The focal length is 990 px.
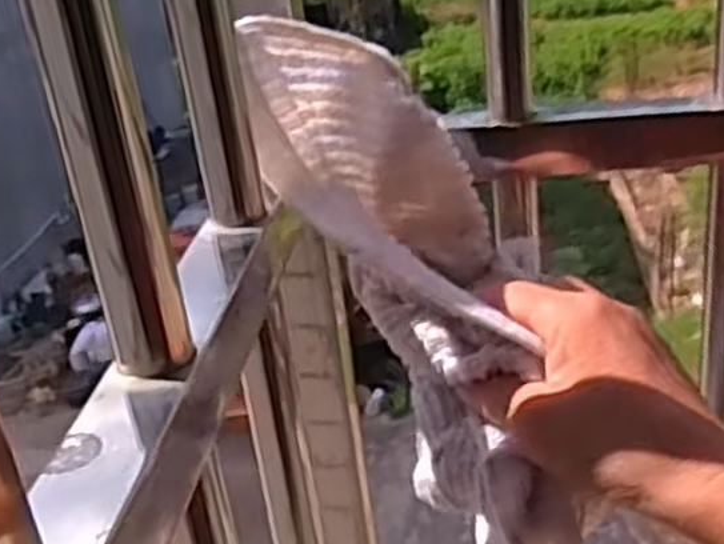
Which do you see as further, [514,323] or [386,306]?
[386,306]

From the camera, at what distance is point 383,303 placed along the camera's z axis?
415 millimetres

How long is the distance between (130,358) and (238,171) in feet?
0.368

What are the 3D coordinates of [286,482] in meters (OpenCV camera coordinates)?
(-0.031, 0.086, 0.401)

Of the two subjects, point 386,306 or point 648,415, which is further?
point 386,306

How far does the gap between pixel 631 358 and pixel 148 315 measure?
0.178 meters

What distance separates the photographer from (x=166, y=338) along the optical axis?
261 mm

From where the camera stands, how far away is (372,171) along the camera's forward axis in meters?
0.410

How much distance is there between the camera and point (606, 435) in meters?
0.344

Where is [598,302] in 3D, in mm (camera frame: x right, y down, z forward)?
(88, 11, 365)

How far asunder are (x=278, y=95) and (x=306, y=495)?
0.162m

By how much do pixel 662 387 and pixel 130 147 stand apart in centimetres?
20.3

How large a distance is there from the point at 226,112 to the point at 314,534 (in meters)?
0.183

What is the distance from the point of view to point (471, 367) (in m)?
0.385

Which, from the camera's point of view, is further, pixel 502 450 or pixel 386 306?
pixel 386 306

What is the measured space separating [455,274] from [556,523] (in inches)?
4.51

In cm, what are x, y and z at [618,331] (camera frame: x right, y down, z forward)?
(9.3, 2.2, 35.7)

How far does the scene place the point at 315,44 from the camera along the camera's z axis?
0.391 m

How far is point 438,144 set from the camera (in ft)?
1.328

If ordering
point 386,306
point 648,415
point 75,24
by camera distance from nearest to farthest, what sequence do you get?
point 75,24 → point 648,415 → point 386,306

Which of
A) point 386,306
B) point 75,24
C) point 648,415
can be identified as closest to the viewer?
point 75,24

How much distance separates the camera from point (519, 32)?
1.399 ft

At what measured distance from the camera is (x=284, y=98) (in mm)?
374
